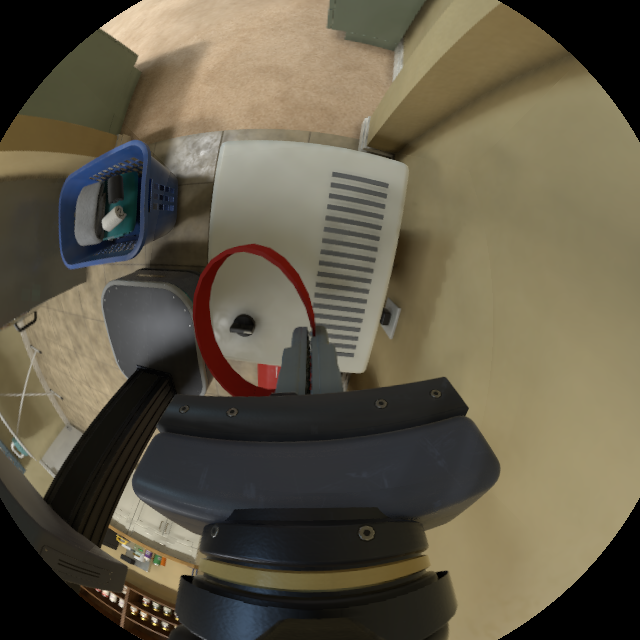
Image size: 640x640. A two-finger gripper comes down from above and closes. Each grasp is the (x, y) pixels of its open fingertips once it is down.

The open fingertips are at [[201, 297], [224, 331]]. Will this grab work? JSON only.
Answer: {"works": false, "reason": "misses"}

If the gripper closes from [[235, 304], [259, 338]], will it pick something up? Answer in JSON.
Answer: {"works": true}

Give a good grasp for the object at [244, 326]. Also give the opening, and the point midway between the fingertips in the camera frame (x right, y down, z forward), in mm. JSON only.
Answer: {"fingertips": [[226, 320], [263, 329]], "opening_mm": 53, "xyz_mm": [-102, 7, 288]}

